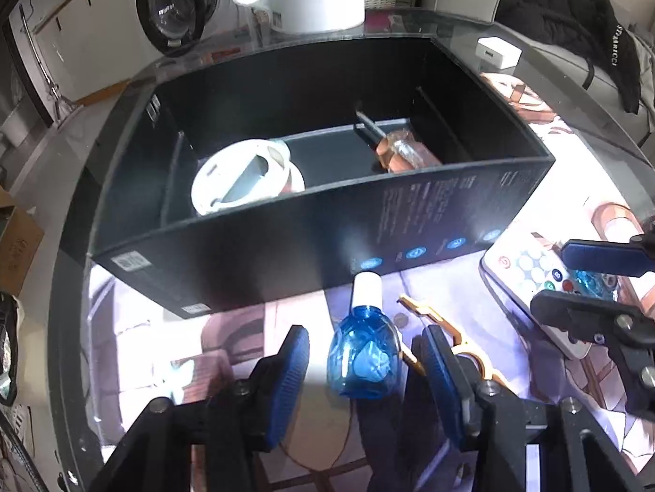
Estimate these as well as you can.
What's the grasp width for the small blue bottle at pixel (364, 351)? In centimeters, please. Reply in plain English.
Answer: A grasp on the small blue bottle at pixel (364, 351) requires a jaw opening of about 2.7 centimeters.
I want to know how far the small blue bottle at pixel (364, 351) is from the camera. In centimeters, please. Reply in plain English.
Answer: The range from the camera to the small blue bottle at pixel (364, 351) is 11.0 centimeters.
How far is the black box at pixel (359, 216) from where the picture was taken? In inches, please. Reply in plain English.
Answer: From the viewpoint of this photo, the black box at pixel (359, 216) is 3.6 inches away.
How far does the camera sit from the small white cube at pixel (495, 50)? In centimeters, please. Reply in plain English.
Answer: The range from the camera to the small white cube at pixel (495, 50) is 26.7 centimeters.
